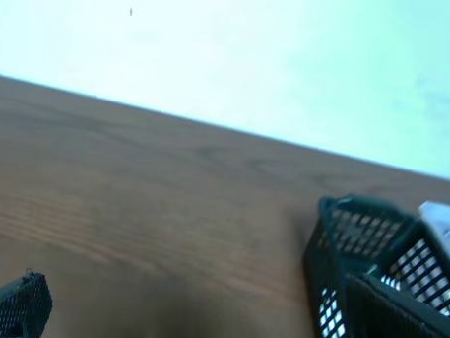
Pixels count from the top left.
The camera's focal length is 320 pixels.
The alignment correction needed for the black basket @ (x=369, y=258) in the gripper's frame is 219 mm right and 192 mm down.
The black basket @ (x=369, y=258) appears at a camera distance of 396 mm.
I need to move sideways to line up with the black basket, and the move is 219 mm right.
